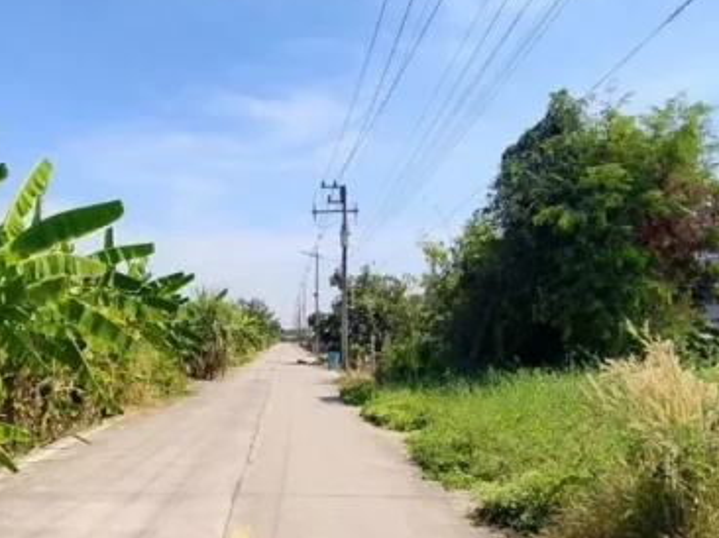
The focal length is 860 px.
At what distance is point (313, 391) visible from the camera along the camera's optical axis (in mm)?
34706

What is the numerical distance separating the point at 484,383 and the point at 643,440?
49.6ft

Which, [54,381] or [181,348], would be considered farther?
[181,348]

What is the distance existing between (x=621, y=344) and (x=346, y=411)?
768 cm

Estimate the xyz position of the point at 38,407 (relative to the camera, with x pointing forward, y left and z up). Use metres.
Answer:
(14.18, 5.53, -2.39)

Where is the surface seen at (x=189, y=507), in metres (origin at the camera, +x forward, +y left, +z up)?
(8.38, 1.72, -2.42)

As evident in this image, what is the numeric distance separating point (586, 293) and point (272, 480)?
14155mm

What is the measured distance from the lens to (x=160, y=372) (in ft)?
81.3

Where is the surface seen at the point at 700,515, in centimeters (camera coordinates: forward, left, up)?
(614, -239, -175)

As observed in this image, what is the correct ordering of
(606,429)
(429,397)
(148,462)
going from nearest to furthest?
1. (606,429)
2. (148,462)
3. (429,397)

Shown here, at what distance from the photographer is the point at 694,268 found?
24002 millimetres

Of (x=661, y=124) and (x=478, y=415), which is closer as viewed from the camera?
(x=478, y=415)

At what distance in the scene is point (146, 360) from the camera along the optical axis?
72.7 ft

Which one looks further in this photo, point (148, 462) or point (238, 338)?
point (238, 338)

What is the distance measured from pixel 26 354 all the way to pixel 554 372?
14.9 m

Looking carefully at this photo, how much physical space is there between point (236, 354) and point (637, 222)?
3832 cm

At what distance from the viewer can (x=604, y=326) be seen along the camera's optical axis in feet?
74.7

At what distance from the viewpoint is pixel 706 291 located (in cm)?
2513

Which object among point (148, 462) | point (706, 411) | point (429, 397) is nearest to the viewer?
point (706, 411)

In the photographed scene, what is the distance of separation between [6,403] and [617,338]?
1563 centimetres

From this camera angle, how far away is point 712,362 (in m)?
10.2

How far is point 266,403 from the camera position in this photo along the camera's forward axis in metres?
25.6

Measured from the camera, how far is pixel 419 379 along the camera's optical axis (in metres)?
28.2
